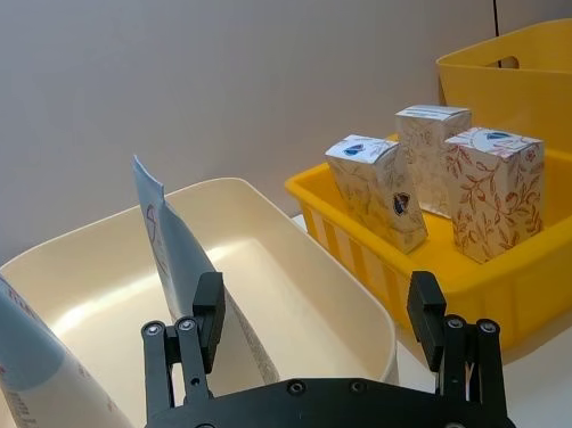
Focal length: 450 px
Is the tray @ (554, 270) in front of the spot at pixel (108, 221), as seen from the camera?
yes
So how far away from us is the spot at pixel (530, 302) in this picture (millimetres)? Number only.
265
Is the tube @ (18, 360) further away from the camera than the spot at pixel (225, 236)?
no
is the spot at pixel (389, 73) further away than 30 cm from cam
yes
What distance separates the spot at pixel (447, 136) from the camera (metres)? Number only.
0.383
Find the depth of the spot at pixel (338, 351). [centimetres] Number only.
31.0
